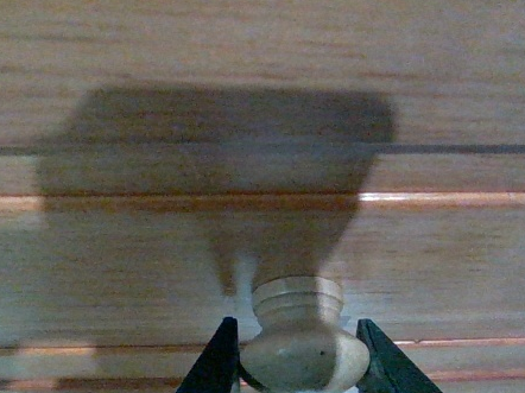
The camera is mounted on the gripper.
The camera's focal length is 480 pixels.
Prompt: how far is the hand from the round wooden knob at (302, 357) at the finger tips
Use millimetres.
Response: about 22 millimetres

